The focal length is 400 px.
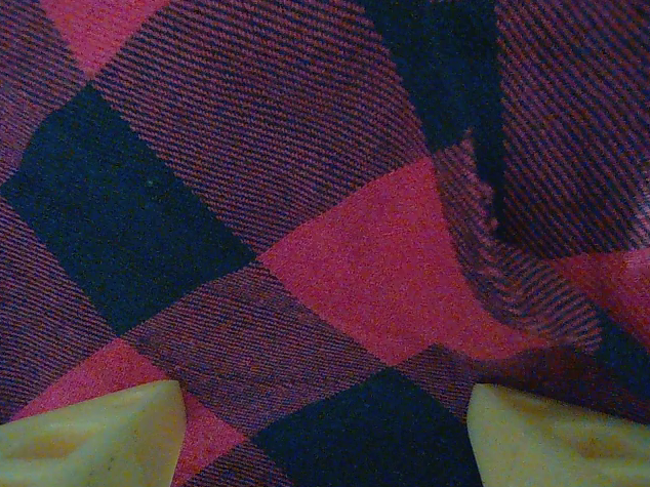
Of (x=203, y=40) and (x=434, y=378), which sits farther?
(x=434, y=378)

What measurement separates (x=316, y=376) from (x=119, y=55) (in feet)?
0.243

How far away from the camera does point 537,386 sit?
0.084m

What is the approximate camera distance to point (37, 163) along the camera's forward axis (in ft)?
0.264

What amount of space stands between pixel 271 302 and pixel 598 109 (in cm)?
6.6

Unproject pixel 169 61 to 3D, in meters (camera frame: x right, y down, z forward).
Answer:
(-0.027, -0.031, 0.069)

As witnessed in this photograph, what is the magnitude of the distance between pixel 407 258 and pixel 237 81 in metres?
0.044

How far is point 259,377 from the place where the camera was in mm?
92

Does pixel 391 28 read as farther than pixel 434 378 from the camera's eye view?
No

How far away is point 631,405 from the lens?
81 mm

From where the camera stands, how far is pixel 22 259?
0.089 metres

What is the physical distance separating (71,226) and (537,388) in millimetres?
104

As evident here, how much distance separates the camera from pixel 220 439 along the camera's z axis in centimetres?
9.9

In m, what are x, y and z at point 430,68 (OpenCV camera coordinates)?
(0.017, -0.028, 0.064)

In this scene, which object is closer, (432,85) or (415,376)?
(432,85)

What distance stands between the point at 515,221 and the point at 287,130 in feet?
0.139

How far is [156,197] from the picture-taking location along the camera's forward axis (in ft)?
0.255

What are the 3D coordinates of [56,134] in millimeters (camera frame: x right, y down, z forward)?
(-52, -21, 77)

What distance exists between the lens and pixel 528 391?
3.31 inches

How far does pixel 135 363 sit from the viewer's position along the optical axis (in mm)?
93

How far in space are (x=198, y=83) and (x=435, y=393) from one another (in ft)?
0.258
